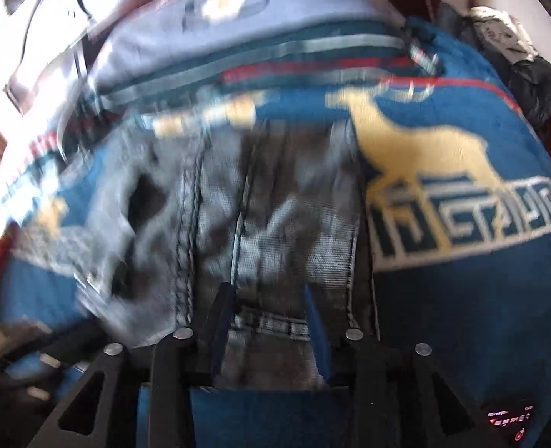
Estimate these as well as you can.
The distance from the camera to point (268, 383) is 10 centimeters.
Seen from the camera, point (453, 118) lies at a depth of 19 centimeters.
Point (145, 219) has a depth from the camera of 13 centimeters.
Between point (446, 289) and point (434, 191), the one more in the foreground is point (446, 289).
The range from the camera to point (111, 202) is 15 centimeters.
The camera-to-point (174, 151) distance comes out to 15 centimeters.
